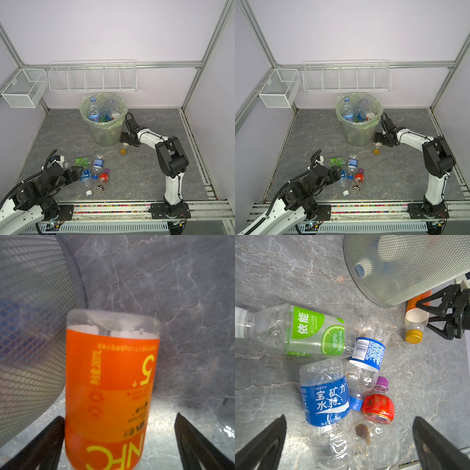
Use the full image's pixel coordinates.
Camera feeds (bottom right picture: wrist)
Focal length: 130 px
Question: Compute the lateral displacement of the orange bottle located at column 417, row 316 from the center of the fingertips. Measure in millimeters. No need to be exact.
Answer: 189 millimeters to the right

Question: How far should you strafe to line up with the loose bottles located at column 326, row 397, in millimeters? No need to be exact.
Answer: 22 millimeters to the left

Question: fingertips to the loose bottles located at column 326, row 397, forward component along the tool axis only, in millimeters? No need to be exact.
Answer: 60 millimeters

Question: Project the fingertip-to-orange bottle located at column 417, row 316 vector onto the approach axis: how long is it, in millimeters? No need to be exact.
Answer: 282 millimeters

